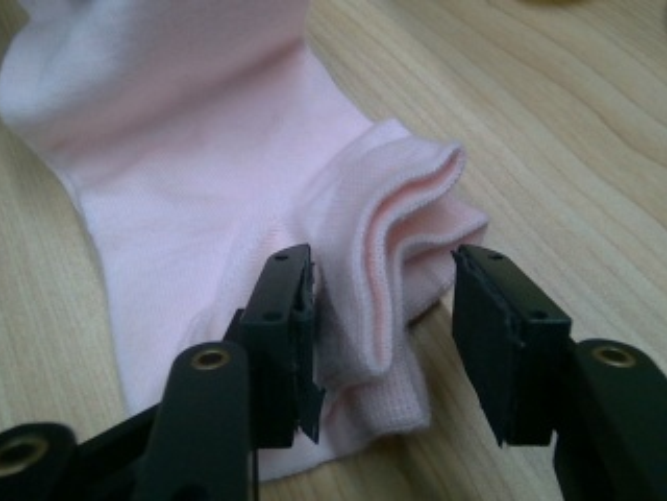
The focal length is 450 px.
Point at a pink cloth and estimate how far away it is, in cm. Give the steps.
Position in the image: (171, 99)
Endpoints: (102, 267), (407, 134)
Size in pixels = sqrt((407 - 102)^2 + (267 - 134)^2) = 333 px
Real size ≈ 7.7 cm
Distance from the camera = focal length * real size / size in pixels = 450 * 7.7 / 333 = 10.4 cm
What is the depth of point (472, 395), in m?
0.105
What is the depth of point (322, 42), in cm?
15.4
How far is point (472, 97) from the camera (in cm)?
14.3
